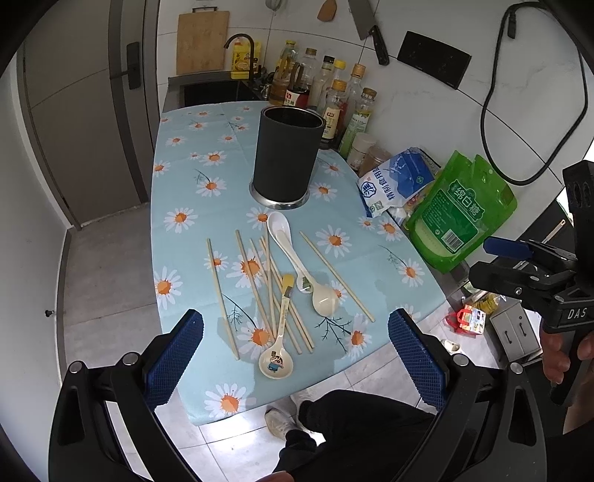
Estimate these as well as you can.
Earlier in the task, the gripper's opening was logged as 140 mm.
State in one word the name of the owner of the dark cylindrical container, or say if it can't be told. Unknown
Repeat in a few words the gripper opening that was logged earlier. 140 mm
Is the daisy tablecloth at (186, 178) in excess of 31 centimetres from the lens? yes
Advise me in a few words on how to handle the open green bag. Keep it upright to avoid spills.
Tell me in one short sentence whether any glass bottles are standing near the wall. Yes, several bottles are standing near the wall.
